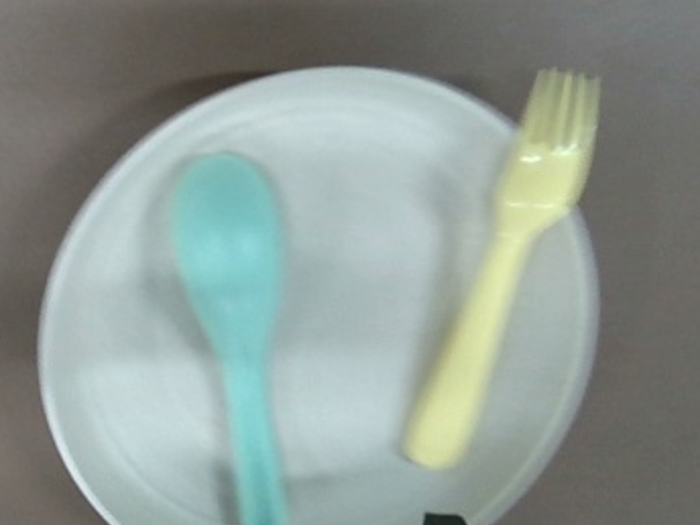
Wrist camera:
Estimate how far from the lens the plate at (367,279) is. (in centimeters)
29.4 centimeters
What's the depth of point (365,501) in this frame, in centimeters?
31.4 centimeters
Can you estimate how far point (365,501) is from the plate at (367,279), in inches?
3.5 inches
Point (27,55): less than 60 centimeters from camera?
Yes
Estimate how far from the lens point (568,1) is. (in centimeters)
29.1 centimeters
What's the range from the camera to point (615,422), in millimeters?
346 millimeters
